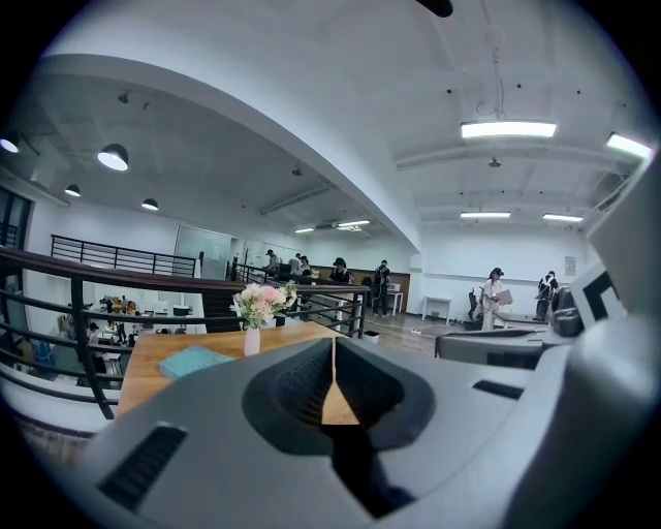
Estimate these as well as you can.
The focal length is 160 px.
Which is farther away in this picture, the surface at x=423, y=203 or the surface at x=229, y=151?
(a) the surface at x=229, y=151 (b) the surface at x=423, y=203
b
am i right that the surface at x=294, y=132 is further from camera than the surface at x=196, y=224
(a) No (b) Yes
a
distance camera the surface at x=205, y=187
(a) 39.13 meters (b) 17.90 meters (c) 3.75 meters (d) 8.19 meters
c
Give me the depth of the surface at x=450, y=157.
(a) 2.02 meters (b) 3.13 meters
a
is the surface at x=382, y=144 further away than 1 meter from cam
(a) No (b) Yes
b
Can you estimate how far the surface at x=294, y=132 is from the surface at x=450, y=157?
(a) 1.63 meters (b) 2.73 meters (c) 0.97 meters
b
